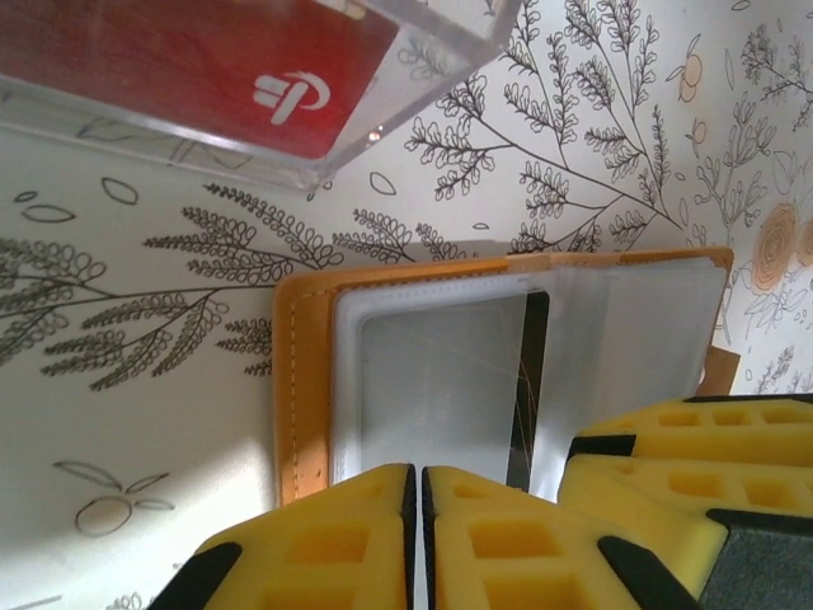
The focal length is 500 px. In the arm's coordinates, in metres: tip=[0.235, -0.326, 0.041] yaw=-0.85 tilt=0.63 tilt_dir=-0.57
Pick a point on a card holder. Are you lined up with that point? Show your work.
Card holder: at (300, 381)
Spot straight below the gripper: (370, 443)
Offset right in the picture ≈ -0.013 m
Offset up in the picture ≈ 0.018 m
Picture right, in the arm's axes = (cos(yaw), sin(yaw)) = (cos(-0.85), sin(-0.85)) = (0.660, -0.751)
Picture up, in the arm's axes = (-sin(yaw), cos(yaw)) = (0.751, 0.660)
Move = offset right · picture right + offset up · picture up = -0.013 · (0.660, -0.751) + 0.018 · (0.751, 0.660) = (0.005, 0.022) m
Goal = tip + move = (0.235, -0.326) + (0.005, 0.022) = (0.240, -0.304) m
Distance to move = √(0.005² + 0.022²) = 0.023 m
Lined up (within 0.02 m)? 0.023 ≥ 0.02, so no
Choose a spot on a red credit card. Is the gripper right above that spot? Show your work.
Red credit card: at (189, 62)
Spot straight below the gripper: (370, 443)
Offset right in the picture ≈ -0.029 m
Offset up in the picture ≈ 0.073 m
Picture right, in the arm's axes = (cos(yaw), sin(yaw)) = (cos(-0.85), sin(-0.85)) = (0.660, -0.751)
Picture up, in the arm's axes = (-sin(yaw), cos(yaw)) = (0.751, 0.660)
Move = offset right · picture right + offset up · picture up = -0.029 · (0.660, -0.751) + 0.073 · (0.751, 0.660) = (0.036, 0.070) m
Goal = tip + move = (0.235, -0.326) + (0.036, 0.070) = (0.271, -0.256) m
Distance to move = √(0.036² + 0.070²) = 0.079 m
Lined up (within 0.02 m)? 0.079 ≥ 0.02, so no
